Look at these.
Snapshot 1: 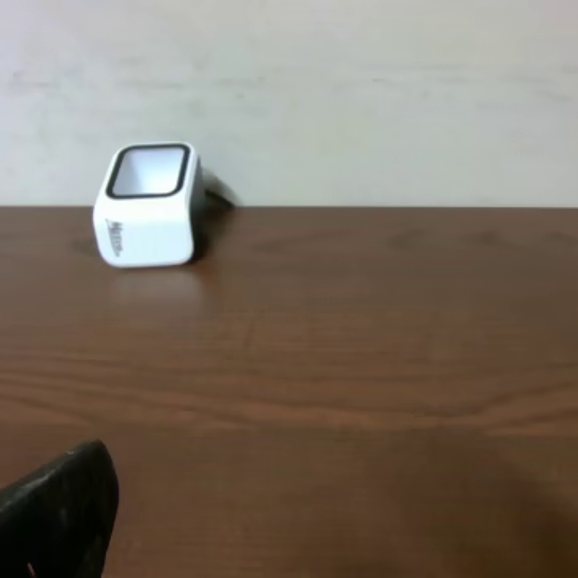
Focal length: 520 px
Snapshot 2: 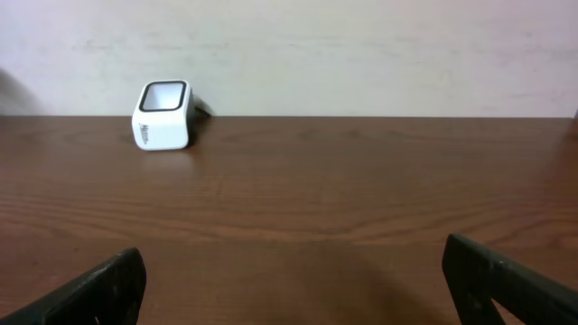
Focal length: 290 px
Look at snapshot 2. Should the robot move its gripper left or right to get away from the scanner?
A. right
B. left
A. right

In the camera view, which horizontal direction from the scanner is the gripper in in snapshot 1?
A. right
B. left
A. right

